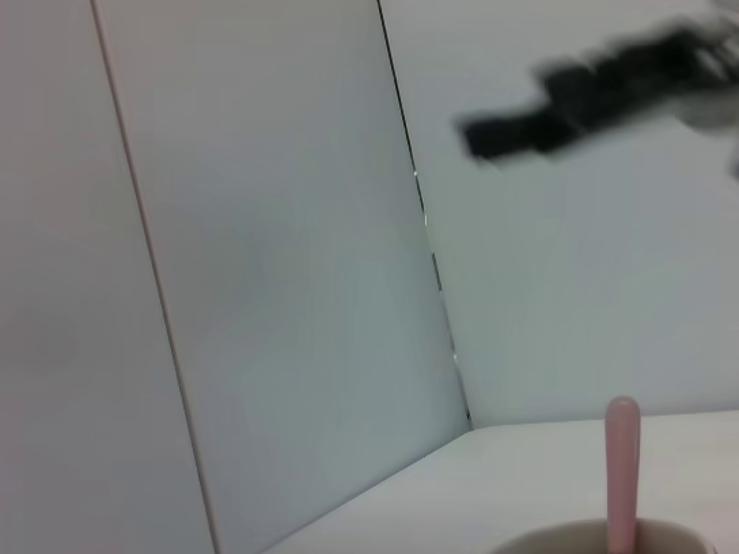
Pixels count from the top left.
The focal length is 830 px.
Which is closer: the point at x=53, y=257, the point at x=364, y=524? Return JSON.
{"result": "point at x=53, y=257"}
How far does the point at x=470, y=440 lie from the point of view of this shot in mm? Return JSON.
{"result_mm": 882}
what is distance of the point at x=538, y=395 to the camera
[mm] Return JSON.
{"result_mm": 889}
